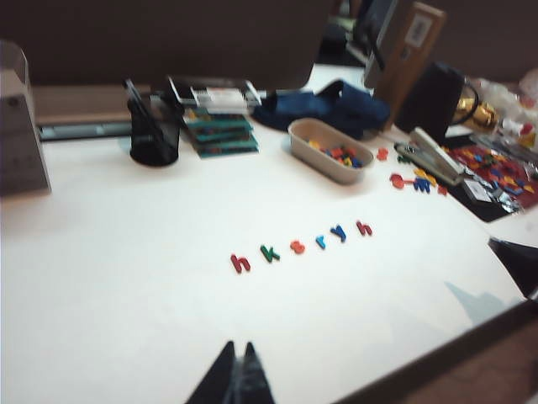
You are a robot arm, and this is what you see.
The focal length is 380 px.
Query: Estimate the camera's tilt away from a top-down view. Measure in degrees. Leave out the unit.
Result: 50
